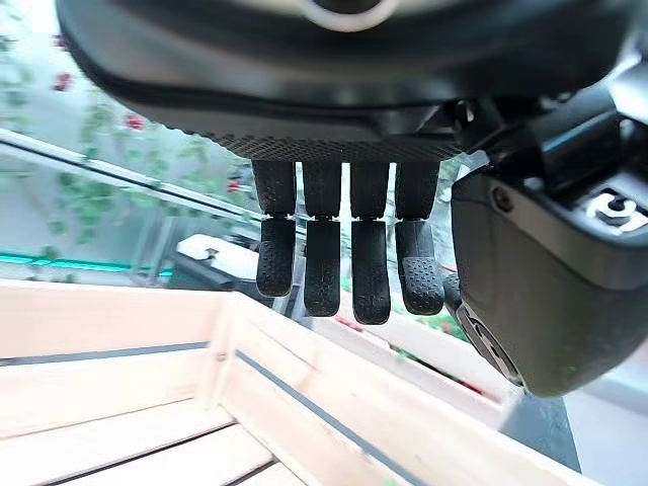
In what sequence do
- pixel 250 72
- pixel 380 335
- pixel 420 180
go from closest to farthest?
pixel 250 72 → pixel 420 180 → pixel 380 335

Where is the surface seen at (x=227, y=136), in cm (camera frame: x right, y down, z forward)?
(-2.4, -2.5, 6.6)

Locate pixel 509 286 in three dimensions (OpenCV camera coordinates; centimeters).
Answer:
(3.9, 0.7, 7.1)

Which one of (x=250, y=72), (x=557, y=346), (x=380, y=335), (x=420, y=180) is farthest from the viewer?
(x=380, y=335)

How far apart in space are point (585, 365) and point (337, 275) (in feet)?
0.29

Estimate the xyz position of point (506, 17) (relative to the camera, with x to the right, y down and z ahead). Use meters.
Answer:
(0.021, -0.030, 0.040)

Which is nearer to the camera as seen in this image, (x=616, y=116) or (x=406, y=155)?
(x=616, y=116)

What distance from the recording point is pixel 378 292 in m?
0.14

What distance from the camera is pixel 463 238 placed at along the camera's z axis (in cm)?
7.9

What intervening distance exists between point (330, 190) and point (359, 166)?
16mm

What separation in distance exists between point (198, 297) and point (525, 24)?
1.528 ft

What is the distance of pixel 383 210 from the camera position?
146mm

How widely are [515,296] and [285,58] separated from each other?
6.7 cm

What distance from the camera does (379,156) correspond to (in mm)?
83

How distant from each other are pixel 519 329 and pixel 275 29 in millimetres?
80

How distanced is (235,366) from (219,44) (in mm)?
480

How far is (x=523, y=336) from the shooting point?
76 mm

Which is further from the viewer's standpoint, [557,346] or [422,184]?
[422,184]

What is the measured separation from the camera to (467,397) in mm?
547

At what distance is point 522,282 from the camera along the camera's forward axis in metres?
0.07

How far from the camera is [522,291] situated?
0.07 m

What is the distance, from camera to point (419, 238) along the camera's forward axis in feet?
0.44

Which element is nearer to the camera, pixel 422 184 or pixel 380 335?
pixel 422 184
